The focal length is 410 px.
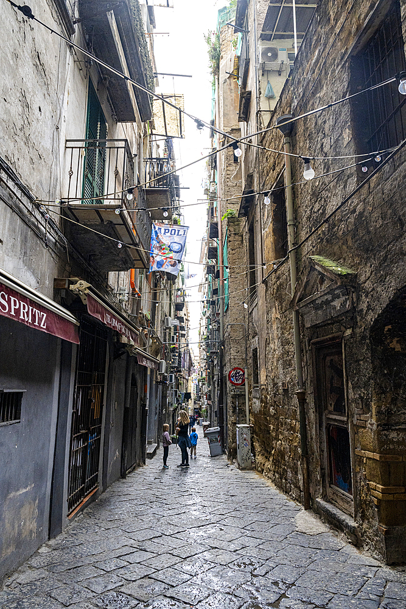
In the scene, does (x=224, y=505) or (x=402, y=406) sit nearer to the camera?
(x=402, y=406)

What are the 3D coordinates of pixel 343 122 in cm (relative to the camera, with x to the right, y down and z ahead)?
(181, -235, 526)

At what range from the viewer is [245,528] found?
5465 millimetres

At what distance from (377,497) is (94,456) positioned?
541 cm

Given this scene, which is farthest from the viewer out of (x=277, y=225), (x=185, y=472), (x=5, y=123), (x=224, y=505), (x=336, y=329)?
(x=185, y=472)

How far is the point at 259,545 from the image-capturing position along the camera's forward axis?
477 centimetres

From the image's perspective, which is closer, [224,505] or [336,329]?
[336,329]

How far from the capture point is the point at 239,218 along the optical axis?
16.1 m

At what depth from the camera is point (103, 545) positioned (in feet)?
16.1

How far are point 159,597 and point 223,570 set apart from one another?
0.81 metres

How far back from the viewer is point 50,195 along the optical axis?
554cm

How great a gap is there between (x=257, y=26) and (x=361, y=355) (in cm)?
1035

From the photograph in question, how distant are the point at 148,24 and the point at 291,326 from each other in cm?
1427

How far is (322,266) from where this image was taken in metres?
5.20

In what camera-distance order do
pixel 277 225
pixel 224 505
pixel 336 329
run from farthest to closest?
pixel 277 225, pixel 224 505, pixel 336 329

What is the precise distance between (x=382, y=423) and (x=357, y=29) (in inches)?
178

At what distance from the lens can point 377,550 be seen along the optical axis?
162 inches

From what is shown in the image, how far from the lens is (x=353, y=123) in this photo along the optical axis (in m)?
5.05

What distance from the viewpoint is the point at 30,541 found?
452cm

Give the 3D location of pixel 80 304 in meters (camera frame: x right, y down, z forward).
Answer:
(-1.81, 0.00, 6.05)

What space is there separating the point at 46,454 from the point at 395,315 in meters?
4.44

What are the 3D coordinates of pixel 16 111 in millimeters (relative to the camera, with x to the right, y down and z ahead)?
(-2005, -2073, 4387)
